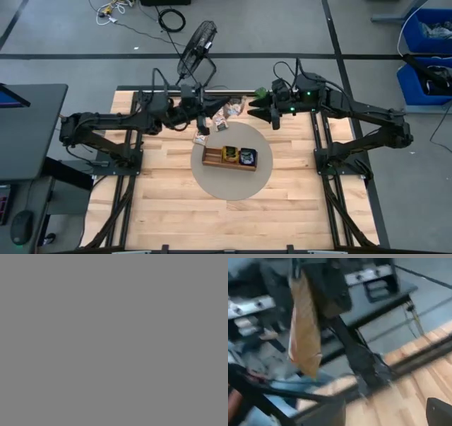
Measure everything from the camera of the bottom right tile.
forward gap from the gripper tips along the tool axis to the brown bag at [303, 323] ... 2.3 in
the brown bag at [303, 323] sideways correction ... left: 2.4 in
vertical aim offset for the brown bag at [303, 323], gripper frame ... up: 1.4 in
